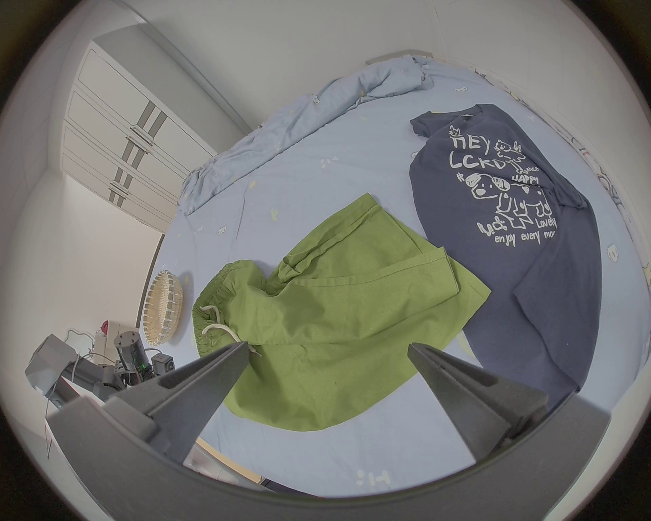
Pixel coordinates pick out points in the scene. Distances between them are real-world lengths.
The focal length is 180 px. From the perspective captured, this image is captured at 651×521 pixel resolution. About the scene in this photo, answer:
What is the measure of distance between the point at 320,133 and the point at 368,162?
0.940ft

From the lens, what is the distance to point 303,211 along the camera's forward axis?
0.38 m

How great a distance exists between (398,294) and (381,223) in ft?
0.41

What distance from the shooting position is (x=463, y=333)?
6.81 inches

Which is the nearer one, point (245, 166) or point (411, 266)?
point (411, 266)

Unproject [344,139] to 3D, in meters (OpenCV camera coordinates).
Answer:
(0.055, -0.345, 0.439)

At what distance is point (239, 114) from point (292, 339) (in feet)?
5.96

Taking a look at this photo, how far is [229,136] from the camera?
45.07 inches

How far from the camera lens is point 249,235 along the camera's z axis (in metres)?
0.44

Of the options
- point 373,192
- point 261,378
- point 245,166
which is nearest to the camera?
point 261,378

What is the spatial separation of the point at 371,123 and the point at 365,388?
61.1cm

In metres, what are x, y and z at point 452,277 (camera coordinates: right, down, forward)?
(0.143, 0.019, 0.172)

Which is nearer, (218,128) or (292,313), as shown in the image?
(292,313)

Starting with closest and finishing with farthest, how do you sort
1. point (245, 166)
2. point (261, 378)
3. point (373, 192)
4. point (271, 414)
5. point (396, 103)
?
point (271, 414)
point (261, 378)
point (373, 192)
point (396, 103)
point (245, 166)

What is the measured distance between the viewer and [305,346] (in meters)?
0.25

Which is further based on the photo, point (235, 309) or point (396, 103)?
point (396, 103)

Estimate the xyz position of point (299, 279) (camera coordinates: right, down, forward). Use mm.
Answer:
(-44, 32, 293)

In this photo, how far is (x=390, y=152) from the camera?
345 millimetres

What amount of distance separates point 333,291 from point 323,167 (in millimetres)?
326

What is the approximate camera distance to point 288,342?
0.23 m

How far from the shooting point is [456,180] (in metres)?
0.25

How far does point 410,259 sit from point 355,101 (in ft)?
2.12

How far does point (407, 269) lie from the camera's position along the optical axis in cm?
21.7
